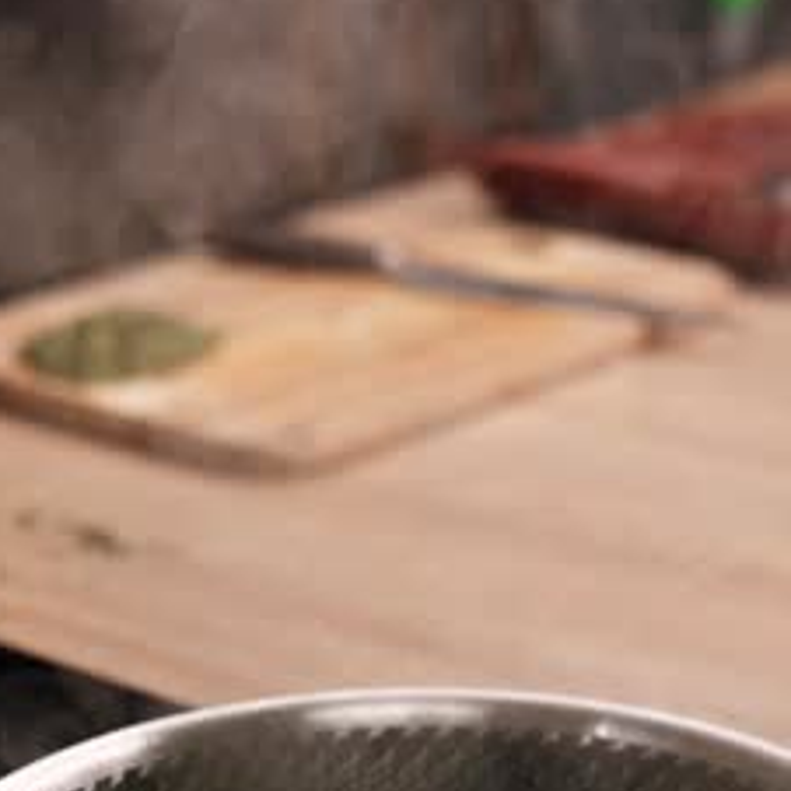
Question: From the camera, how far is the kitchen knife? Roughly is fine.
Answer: about 1.7 m

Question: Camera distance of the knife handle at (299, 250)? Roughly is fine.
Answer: about 1.7 m

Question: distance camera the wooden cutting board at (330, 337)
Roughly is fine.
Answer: about 1.6 m

